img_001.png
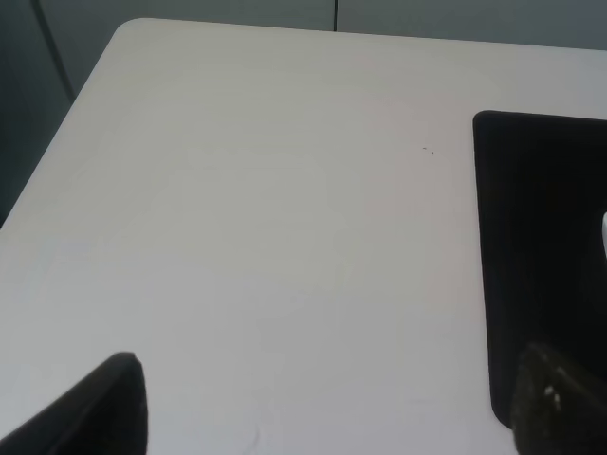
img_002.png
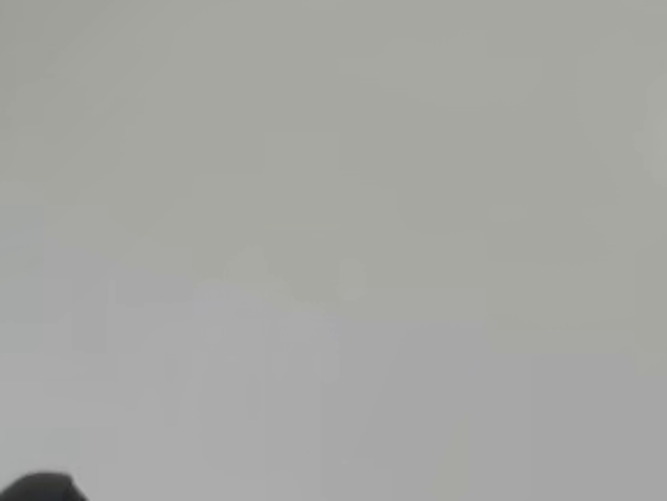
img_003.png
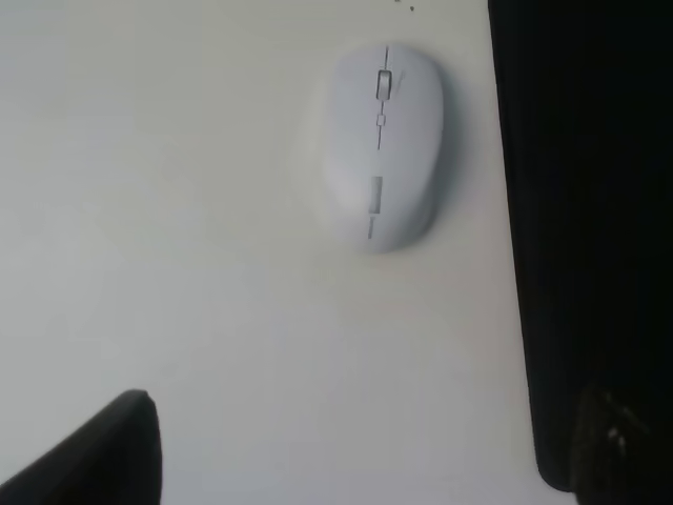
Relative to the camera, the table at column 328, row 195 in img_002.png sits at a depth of 19in.
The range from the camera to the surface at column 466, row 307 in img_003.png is 13in.
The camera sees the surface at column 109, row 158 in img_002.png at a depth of 20in.
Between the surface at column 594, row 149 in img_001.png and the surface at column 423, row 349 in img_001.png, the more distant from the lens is the surface at column 594, row 149 in img_001.png.
